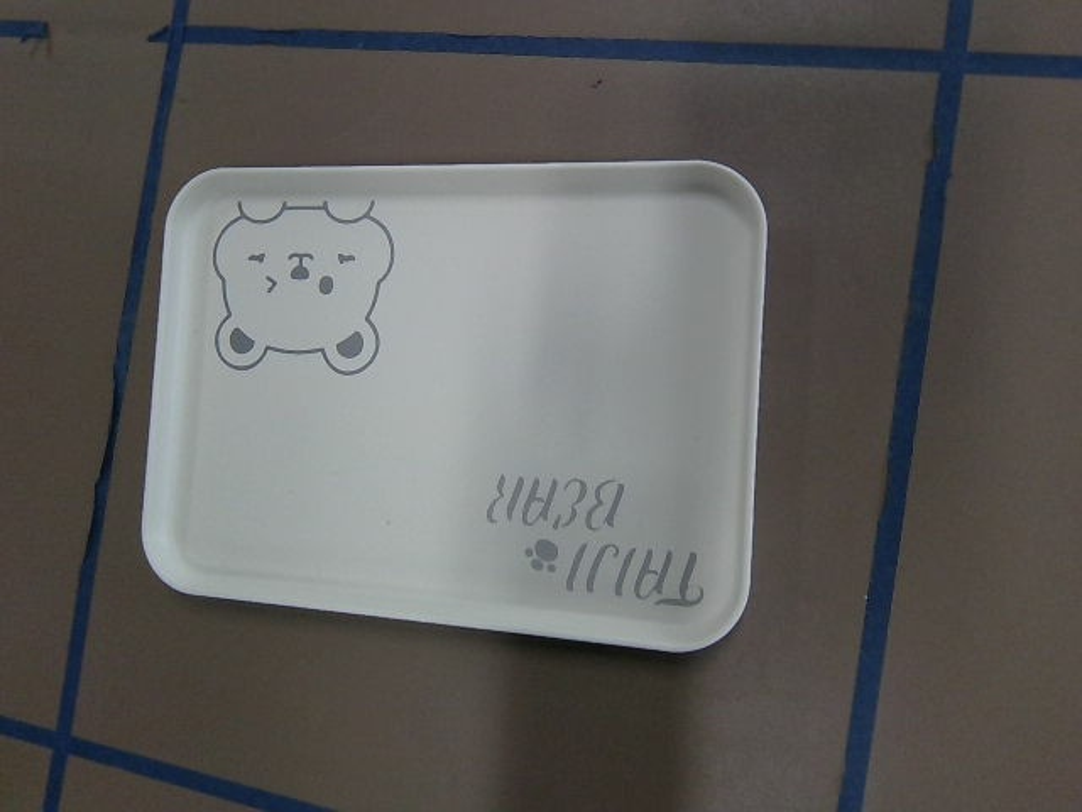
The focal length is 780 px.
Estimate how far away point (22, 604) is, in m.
0.43
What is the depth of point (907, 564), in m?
0.34
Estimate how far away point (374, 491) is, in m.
0.39
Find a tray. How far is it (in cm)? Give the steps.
Location: (457, 393)
Endpoints: (154, 381), (756, 409)
Apparent size = √((756 - 154)² + (409 - 381)²) = 603 px
True size ≈ 30.8 cm
Depth = focal length × true size / apparent size = 780 × 30.8 / 603 = 39.8 cm
